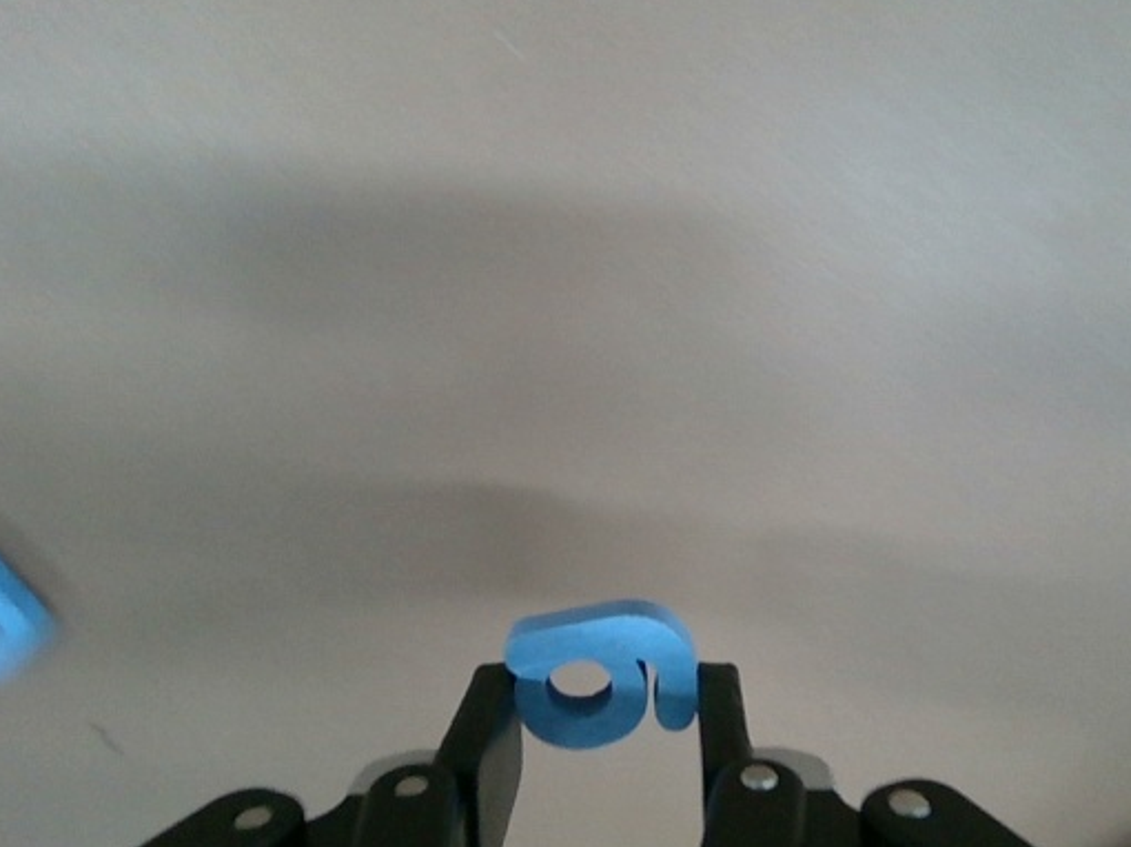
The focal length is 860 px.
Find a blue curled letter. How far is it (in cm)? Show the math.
Position in the image: (624, 637)
Edge pixels: (516, 691), (695, 657)
Apparent size = √((695 - 516)² + (691 - 657)²) = 182 px
Real size ≈ 3.2 cm
Distance = focal length · real size / apparent size = 860 · 3.2 / 182 = 15.1 cm
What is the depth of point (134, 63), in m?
0.214
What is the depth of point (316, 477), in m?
0.236
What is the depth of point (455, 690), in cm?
24.9
